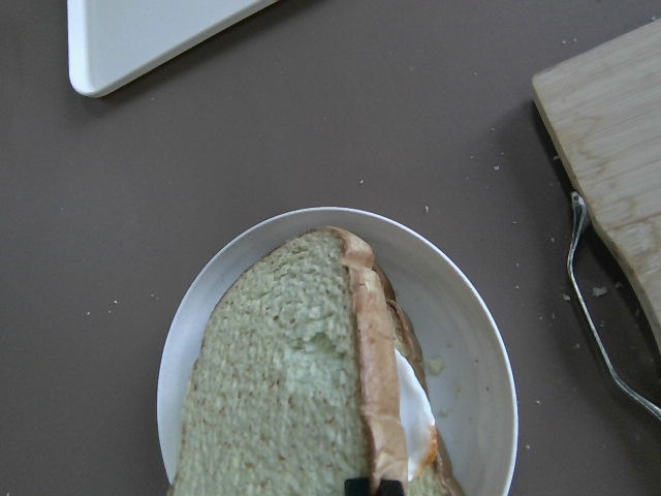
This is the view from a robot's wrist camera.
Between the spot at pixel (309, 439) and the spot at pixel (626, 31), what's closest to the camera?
The spot at pixel (309, 439)

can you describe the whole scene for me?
a sandwich with a bit of egg poking out sits on a round white plate on a dark brownish table. there's a wooden board and a piece of metal cutlery on the right, and the corner of a white tray at the top left. a few crumbs are scattered around the table.

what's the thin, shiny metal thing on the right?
looks like a piece of cutlery

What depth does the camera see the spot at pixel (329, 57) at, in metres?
0.311 meters

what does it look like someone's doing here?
making a sandwich

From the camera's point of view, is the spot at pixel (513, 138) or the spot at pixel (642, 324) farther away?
The spot at pixel (513, 138)

